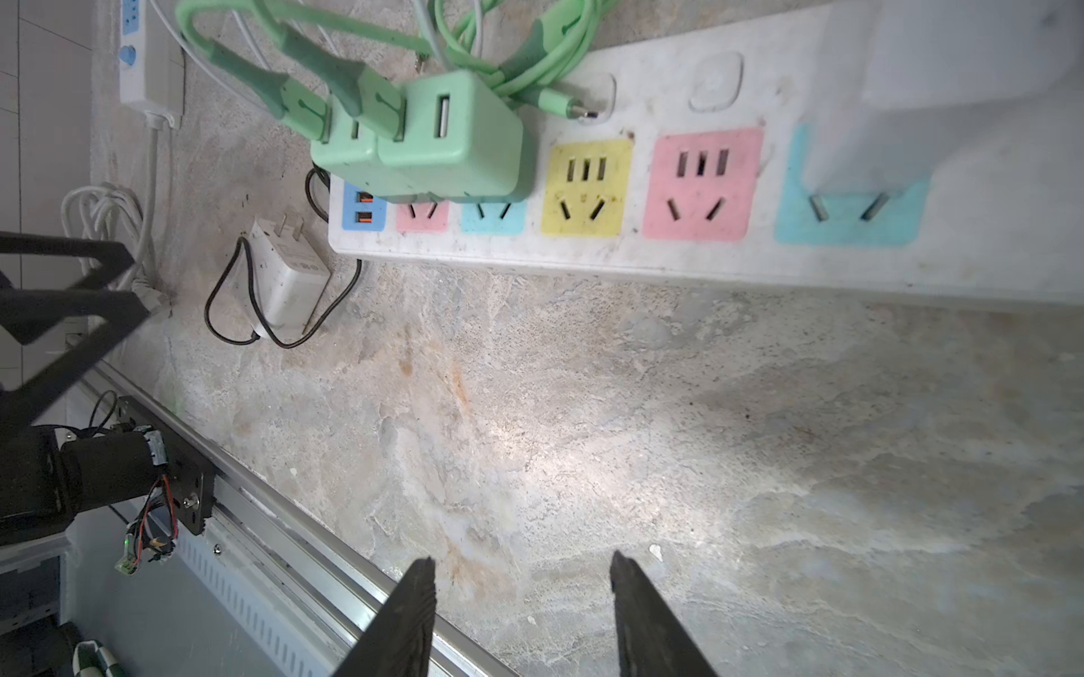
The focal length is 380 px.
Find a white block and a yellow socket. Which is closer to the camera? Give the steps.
White block: at (939, 88), depth ≈ 6.6 cm
Yellow socket: at (586, 188), depth ≈ 15.0 cm
Comparison: 6.6 < 15.0
Closer: white block
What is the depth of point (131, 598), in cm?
47.8
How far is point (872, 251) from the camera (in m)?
0.111
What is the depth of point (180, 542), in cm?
40.0
